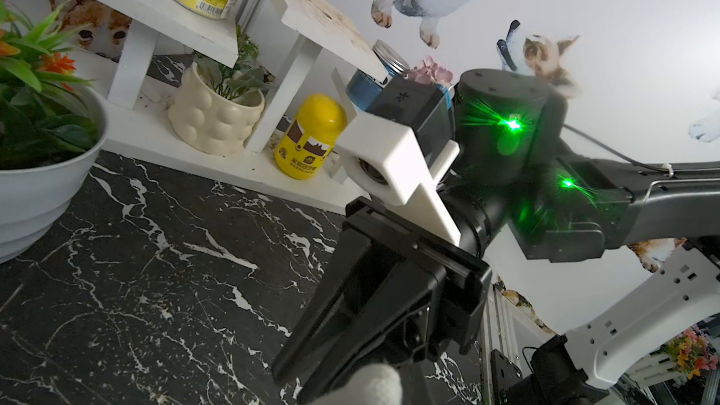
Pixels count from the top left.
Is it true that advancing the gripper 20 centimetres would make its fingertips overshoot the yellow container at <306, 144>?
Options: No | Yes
No

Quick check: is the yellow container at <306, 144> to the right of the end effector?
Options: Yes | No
No

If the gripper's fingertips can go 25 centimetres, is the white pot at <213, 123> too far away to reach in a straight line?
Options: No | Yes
Yes

